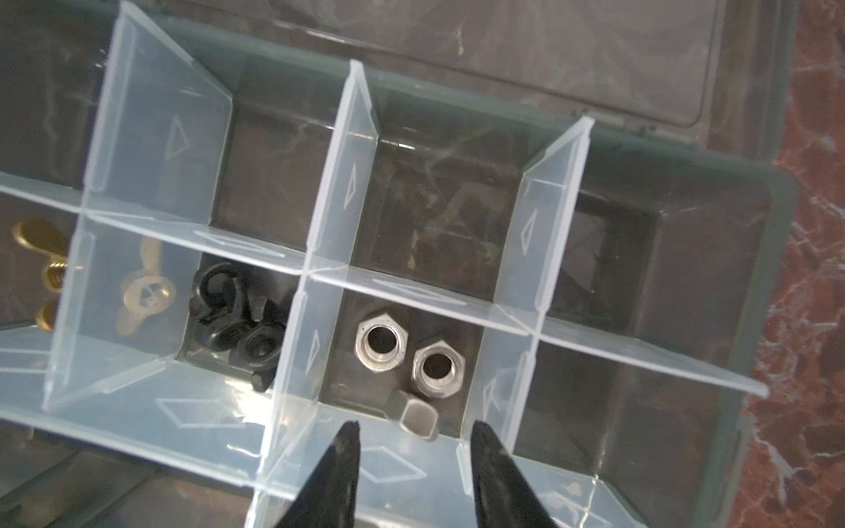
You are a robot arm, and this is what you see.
the small silver nut at 438,378 lateral offset from jaws (cm; positive means right) = 1.4
gripper advance to level with the small silver nut at 438,378 (cm) = 4.2
